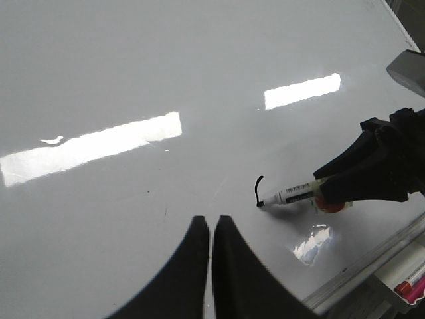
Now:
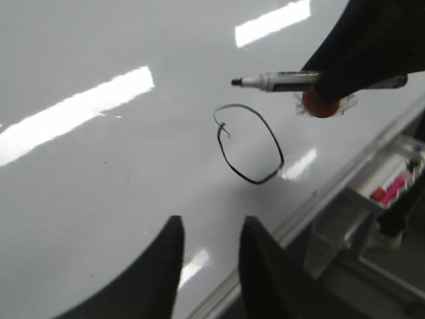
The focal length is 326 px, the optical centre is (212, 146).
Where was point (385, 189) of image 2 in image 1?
[411, 284]
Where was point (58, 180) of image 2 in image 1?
[101, 198]
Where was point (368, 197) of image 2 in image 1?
[392, 290]
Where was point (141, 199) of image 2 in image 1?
[173, 235]
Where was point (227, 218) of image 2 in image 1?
hidden
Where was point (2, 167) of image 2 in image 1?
[54, 174]
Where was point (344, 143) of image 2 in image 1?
[379, 224]
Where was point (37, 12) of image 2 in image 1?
[116, 45]
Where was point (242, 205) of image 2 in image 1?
[270, 264]
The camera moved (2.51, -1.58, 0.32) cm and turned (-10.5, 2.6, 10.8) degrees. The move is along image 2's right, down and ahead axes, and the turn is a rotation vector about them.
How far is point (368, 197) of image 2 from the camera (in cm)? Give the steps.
Match in image 1: (392, 290)
Lens distortion: small
With the camera's turn undone = (392, 290) rotated by (10.5, -2.6, -10.8) degrees = (381, 190)
Shift in x = 381 - 368 = 13 px
Pixels from centre = 381 - 212 = 169 px
Depth = (focal length * move right - pixels from centre * move ahead) / shift = (326 * 2.51 - 169 * 0.32) / 13 = (818.26 - 54.08) / 13 = 764.18 / 13 = 58.8 cm
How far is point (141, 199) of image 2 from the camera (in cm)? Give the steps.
Match in image 1: (173, 235)
Lens distortion: small
With the camera's turn undone = (173, 235) rotated by (10.5, -2.6, -10.8) degrees = (171, 181)
Shift in x = 171 - 141 = 30 px
Pixels from centre = 171 - 212 = -41 px
Depth = (focal length * move right - pixels from centre * move ahead) / shift = (326 * 2.51 - (-41) * 0.32) / 30 = (818.26 - (-13.12)) / 30 = 831.38 / 30 = 27.7 cm
